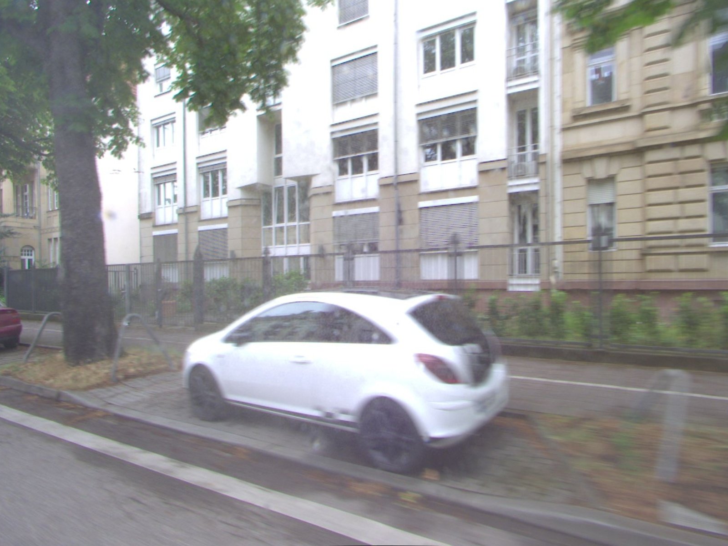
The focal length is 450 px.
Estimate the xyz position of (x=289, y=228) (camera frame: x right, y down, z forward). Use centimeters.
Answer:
(-343, -200, 2091)

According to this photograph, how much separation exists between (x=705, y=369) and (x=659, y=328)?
99cm

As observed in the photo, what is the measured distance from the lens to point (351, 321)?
13.8 feet

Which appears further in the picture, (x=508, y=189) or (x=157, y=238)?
(x=157, y=238)

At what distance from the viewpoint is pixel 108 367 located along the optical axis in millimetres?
7109

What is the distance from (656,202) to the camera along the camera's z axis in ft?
37.5

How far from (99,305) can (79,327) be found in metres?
0.44

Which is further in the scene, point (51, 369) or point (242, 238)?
point (242, 238)

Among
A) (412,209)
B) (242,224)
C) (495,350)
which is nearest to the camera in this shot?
(495,350)

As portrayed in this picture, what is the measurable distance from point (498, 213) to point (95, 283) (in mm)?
10970

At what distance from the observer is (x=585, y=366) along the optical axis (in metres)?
6.93

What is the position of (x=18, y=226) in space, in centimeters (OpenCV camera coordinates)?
(-2273, -294, 3053)

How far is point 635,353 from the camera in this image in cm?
686

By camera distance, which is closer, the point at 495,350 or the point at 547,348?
the point at 495,350

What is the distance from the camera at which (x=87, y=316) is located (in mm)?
7543

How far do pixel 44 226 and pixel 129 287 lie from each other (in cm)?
2208

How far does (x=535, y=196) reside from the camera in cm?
1406

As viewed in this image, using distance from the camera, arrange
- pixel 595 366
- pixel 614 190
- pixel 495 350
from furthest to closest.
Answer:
pixel 614 190, pixel 595 366, pixel 495 350

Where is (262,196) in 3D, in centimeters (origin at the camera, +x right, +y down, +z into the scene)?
(-457, -334, 2061)

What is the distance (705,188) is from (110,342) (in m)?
13.6

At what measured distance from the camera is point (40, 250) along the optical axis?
31.5 metres

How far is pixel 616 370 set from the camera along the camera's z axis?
6.59 metres

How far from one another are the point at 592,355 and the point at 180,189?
21.1 meters
